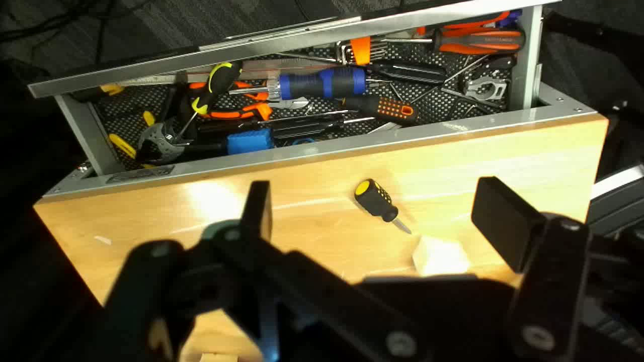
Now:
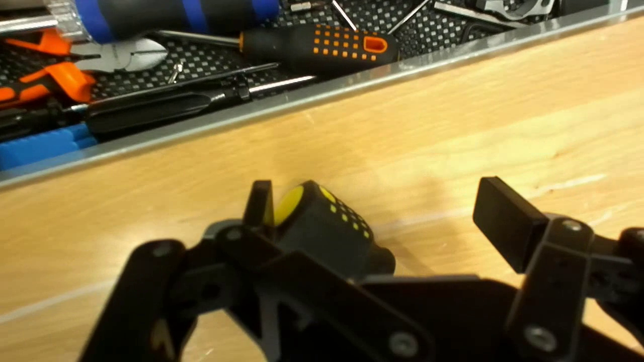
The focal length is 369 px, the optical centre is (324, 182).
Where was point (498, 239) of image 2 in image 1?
on the gripper
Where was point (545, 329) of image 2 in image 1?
on the gripper
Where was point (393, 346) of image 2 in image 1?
on the gripper
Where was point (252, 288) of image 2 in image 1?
on the gripper
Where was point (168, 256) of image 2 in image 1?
on the gripper
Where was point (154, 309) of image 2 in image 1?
on the gripper
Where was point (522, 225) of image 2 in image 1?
on the gripper
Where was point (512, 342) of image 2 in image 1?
on the gripper
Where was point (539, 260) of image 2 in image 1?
on the gripper
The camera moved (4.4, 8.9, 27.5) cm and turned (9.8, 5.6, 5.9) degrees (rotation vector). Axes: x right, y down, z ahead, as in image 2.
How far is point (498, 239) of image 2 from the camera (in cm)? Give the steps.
Same point in image 1: it moves with the camera, so can't triangulate
Depth by eye ≈ 14.3 cm
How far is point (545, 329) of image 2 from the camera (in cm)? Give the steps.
Same point in image 1: it moves with the camera, so can't triangulate
Depth by eye ≈ 6.9 cm
